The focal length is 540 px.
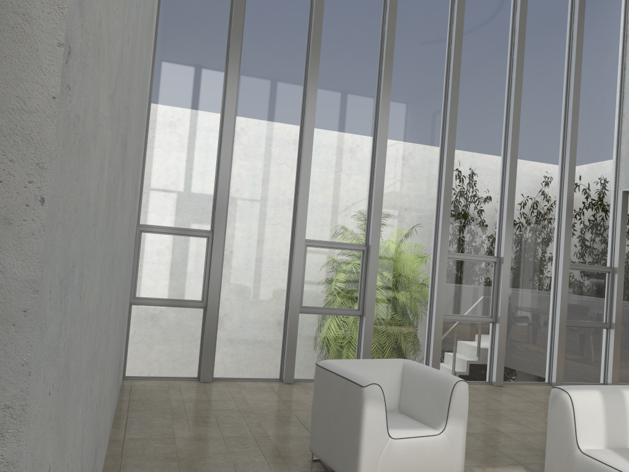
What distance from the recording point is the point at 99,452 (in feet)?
9.58

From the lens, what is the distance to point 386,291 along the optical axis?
6573 mm

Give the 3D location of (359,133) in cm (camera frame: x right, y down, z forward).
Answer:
(54, -123, 651)

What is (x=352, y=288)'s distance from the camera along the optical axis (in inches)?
254

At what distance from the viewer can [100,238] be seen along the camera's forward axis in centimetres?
182

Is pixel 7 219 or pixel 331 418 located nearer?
pixel 7 219

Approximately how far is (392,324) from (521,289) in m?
1.87

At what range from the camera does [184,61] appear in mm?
5936

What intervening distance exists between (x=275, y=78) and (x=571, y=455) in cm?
471

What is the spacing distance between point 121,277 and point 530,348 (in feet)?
18.3

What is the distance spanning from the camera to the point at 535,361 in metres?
7.17

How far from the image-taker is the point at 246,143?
611cm

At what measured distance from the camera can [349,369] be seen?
356 centimetres

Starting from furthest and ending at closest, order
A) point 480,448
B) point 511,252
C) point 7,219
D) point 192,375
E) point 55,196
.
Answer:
point 511,252, point 192,375, point 480,448, point 55,196, point 7,219

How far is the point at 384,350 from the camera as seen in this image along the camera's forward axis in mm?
6553

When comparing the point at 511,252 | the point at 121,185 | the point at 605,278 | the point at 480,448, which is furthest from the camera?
the point at 605,278

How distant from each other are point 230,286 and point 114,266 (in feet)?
11.0

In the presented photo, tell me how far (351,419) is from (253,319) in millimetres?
2957

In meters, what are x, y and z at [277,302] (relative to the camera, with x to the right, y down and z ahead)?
(-0.42, 0.75, 6.18)

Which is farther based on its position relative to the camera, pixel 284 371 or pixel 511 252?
pixel 511 252

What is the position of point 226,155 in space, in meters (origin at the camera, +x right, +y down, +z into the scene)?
(-0.95, -0.87, 5.93)

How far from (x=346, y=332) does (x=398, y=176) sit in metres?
1.98

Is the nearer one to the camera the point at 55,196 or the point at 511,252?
the point at 55,196
